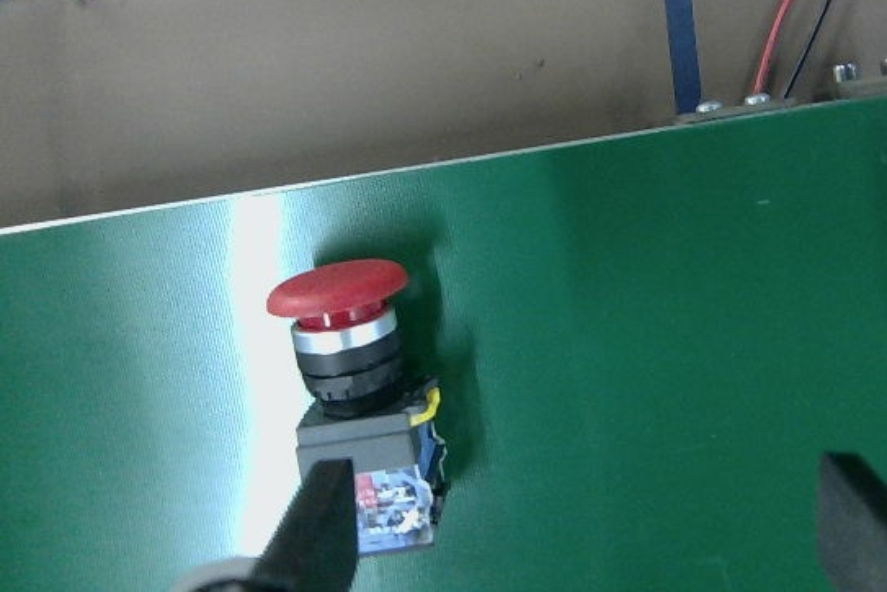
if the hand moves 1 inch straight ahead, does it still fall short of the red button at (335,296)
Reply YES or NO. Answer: YES.
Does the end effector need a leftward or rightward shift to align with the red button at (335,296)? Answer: Left.
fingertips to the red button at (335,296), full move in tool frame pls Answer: 6.4 cm to the left, 2.6 cm up, 5.1 cm forward.
